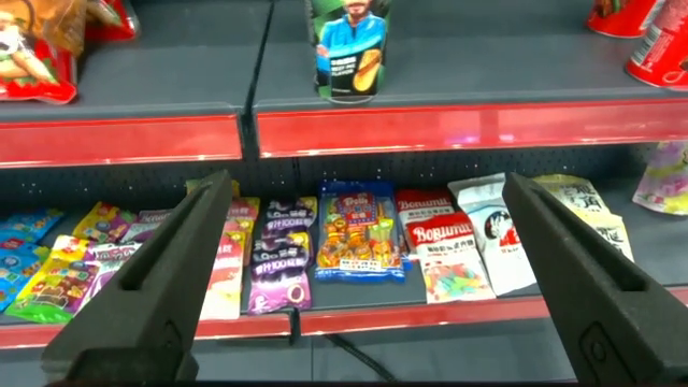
true width of the snack packets located at [360, 232] - 15.1 cm
